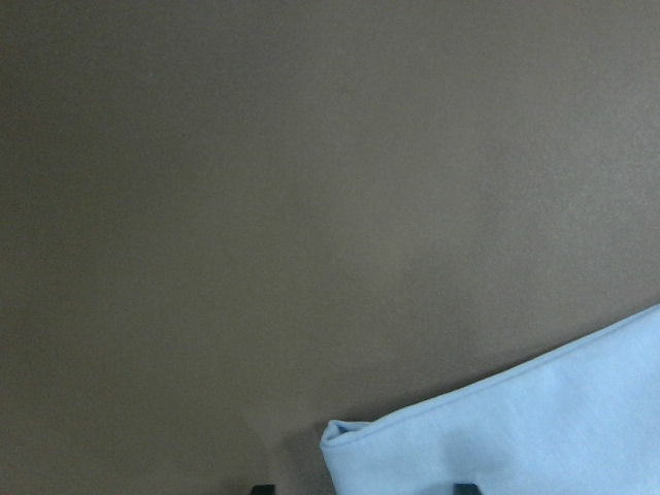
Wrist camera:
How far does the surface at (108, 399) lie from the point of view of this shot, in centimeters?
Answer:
15.4
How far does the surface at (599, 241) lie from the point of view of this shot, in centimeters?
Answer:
17.8
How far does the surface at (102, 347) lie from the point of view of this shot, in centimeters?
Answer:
15.4
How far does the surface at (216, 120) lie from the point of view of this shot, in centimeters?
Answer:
16.3
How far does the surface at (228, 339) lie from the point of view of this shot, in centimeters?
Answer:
15.9
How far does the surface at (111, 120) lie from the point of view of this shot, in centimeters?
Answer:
15.9
